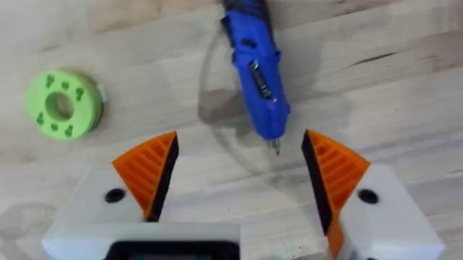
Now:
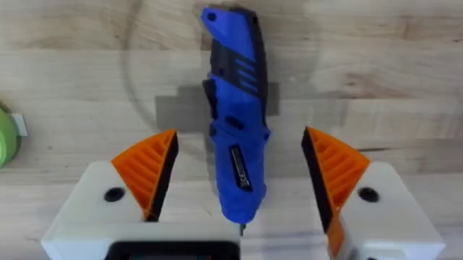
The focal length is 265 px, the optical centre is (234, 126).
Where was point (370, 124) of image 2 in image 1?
[370, 33]
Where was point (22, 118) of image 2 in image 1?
[103, 88]
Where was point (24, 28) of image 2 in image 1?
[100, 20]
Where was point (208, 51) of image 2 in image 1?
[221, 4]
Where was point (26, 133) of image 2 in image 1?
[106, 100]
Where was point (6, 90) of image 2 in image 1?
[92, 68]
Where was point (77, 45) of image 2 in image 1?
[132, 24]
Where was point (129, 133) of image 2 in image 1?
[176, 83]
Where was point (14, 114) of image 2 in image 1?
[98, 85]
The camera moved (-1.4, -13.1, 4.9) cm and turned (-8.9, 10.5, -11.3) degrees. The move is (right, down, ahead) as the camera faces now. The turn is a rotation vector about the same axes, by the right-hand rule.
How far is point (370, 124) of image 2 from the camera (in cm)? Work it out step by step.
In image 1: (370, 33)
Lens distortion: small
Without the rotation = (370, 33) rotated by (8.9, -10.5, 11.3) degrees = (338, 18)
Parallax in y = 18 - 124 = -106 px
Pixels from centre = 18 - 126 = -108 px
Depth = (focal length * move down - pixels from centre * move ahead) / parallax = (265 * (-13.1) - (-108) * 4.9) / (-106) = (-3471.5 - (-529.2)) / (-106) = -2942.3 / (-106) = 27.8 cm
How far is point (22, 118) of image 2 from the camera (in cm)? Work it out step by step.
In image 1: (103, 88)
Lens distortion: small
Without the rotation = (103, 88) rotated by (8.9, -10.5, 11.3) degrees = (44, 2)
Parallax in y = 2 - 118 = -116 px
Pixels from centre = 2 - 126 = -124 px
Depth = (focal length * move down - pixels from centre * move ahead) / parallax = (265 * (-13.1) - (-124) * 4.9) / (-116) = (-3471.5 - (-607.6)) / (-116) = -2863.9 / (-116) = 24.7 cm
